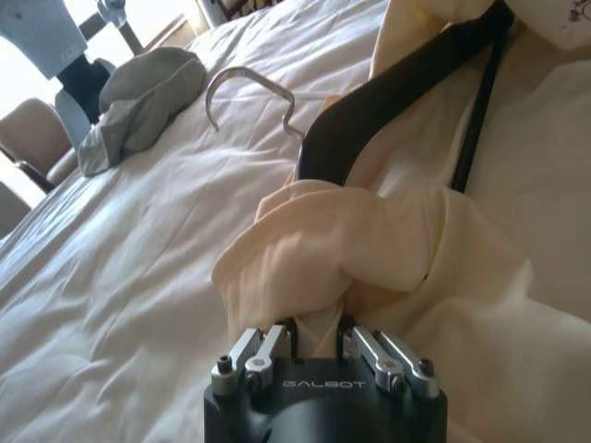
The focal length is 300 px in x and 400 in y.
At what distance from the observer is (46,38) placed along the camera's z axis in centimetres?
115.4

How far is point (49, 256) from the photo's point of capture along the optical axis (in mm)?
638

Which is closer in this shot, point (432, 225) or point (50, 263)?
point (432, 225)

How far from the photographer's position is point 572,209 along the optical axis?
18.1 centimetres

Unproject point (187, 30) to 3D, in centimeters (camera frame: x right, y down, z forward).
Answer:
(-143.2, -190.0, 387.6)

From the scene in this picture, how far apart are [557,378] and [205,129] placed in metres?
0.569

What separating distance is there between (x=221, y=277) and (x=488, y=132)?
0.229 metres

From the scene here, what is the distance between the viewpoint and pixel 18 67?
2.593 metres

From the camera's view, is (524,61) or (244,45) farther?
(244,45)

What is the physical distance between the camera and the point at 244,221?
0.352 m

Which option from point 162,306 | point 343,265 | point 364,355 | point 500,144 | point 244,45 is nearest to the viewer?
point 364,355

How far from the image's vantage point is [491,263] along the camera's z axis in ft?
0.573

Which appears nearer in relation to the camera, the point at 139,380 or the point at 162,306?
the point at 139,380

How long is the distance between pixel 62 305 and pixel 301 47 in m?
0.510

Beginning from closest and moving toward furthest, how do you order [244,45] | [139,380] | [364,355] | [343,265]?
[364,355]
[343,265]
[139,380]
[244,45]

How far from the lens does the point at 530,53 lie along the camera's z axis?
0.262 meters

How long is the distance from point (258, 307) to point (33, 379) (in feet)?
1.194

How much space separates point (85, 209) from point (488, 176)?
817 mm

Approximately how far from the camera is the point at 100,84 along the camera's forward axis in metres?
1.278

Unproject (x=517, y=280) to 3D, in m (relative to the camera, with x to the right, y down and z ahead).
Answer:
(0.119, 0.022, 0.163)

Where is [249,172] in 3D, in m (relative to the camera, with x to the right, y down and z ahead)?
(-0.065, -0.054, 0.400)

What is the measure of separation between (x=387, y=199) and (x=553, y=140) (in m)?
0.128

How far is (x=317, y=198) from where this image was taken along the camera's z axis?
0.196m
